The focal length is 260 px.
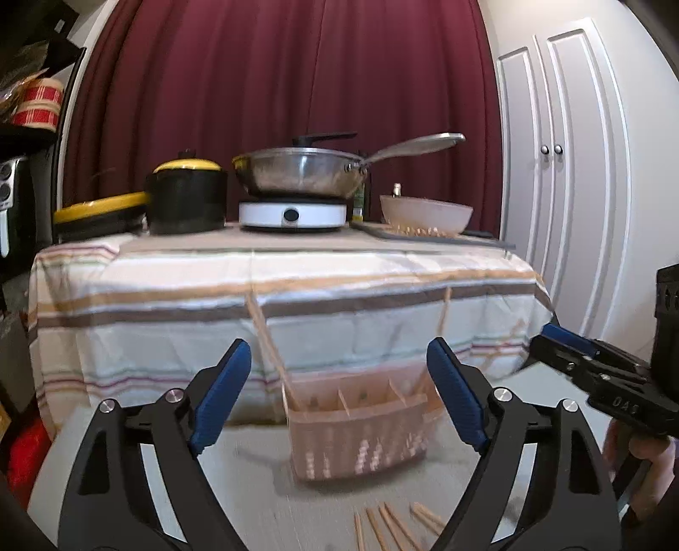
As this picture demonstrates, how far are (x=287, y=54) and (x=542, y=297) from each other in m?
1.143

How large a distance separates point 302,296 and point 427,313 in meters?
0.227

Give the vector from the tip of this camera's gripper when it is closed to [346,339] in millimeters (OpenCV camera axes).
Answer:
(11, 76, 302)

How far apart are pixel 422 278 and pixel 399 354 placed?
0.485 feet

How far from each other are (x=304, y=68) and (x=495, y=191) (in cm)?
84.9

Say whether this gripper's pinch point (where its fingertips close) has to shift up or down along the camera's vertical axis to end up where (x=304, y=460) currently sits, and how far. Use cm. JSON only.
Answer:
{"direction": "down", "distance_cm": 16.1}

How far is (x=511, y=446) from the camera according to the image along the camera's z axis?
47 millimetres

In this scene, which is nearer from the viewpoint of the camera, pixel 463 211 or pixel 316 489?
pixel 316 489

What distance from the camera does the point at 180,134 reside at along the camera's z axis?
0.696 metres

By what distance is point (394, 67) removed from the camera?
78.0 cm

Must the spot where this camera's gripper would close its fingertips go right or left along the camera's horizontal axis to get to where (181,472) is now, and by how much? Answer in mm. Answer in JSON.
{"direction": "left", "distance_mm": 38}

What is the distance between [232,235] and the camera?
1.656ft

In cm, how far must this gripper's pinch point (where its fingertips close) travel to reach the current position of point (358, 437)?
15.6

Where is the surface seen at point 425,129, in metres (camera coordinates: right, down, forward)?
(0.338, -0.570, 0.877)

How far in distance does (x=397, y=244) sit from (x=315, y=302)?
21.1cm

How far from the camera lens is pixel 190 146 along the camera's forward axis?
28.94 inches

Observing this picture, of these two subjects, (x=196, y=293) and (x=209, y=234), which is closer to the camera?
(x=196, y=293)

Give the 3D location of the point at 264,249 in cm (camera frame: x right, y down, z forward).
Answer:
(-13.3, -4.3, 44.8)

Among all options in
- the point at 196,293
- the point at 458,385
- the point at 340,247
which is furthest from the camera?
the point at 340,247

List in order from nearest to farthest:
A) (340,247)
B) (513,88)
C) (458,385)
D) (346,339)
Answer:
(458,385) → (346,339) → (340,247) → (513,88)

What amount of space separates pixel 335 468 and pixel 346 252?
1.151 feet

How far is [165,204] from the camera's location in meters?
0.455

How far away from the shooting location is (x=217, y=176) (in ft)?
1.683

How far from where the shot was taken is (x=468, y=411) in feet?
0.229

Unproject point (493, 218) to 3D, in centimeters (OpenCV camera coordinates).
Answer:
(59.8, -22.0, 87.9)

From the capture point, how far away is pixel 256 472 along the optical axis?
0.249m

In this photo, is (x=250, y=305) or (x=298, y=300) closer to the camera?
(x=250, y=305)
